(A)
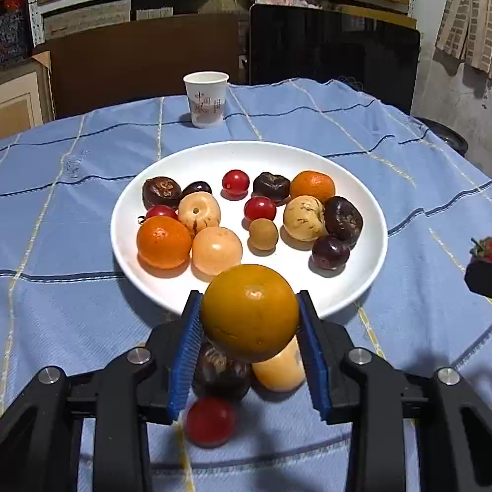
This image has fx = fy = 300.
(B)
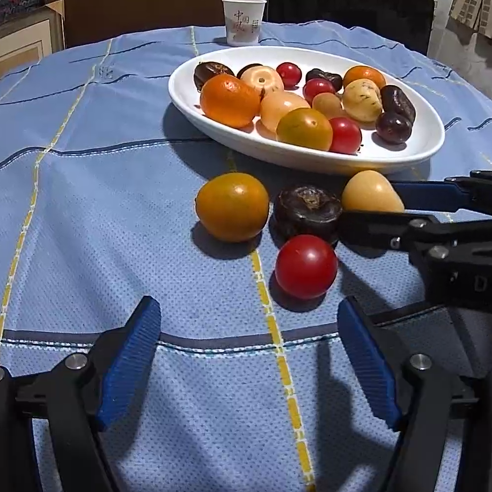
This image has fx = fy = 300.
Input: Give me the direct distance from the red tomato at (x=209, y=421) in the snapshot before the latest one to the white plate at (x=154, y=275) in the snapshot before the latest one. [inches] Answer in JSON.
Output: {"estimate_in": 5.0}
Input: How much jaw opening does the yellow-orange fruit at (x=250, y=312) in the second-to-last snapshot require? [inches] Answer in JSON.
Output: {"estimate_in": 1.4}
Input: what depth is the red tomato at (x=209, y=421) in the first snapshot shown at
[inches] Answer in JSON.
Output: {"estimate_in": 5.9}
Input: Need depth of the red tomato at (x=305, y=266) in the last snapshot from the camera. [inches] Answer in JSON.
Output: {"estimate_in": 5.3}
